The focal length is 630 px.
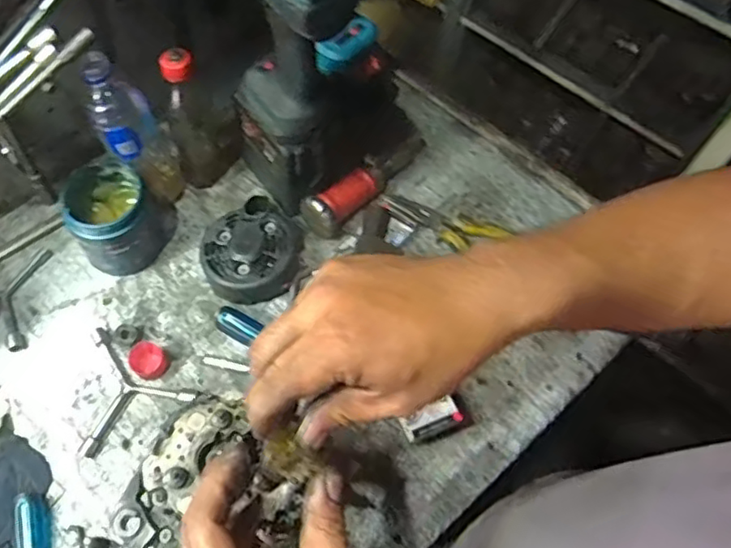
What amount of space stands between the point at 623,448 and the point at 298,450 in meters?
1.363

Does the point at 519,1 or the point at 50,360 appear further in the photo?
the point at 519,1

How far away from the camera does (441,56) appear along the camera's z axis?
1.805m

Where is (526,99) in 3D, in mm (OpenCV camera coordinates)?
(425, -478, 1803)

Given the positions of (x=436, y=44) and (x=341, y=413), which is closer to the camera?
(x=341, y=413)

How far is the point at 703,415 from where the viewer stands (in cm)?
148.3

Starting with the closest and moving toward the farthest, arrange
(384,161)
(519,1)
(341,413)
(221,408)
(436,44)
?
1. (341,413)
2. (221,408)
3. (384,161)
4. (519,1)
5. (436,44)

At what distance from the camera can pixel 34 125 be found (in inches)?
25.95

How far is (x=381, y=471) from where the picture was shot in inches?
24.25

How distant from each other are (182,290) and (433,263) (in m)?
0.415

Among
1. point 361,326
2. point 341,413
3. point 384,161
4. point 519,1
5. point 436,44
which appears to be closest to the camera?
point 361,326

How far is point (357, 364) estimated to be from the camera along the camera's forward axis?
31.9 cm

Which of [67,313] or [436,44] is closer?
[67,313]

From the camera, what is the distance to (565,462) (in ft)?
5.127

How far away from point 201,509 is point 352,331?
0.412ft

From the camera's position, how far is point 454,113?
84.2cm

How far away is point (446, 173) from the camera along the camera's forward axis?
788mm

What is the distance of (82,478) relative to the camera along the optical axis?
0.586m

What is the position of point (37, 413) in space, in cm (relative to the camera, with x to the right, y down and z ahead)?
(-33.9, 14.5, 61.0)

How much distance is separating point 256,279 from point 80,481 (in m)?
0.268

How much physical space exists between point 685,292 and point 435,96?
54.9 cm

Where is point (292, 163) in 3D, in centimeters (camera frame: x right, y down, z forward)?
(-7.7, -11.5, 64.7)

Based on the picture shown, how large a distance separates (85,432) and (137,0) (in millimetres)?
453
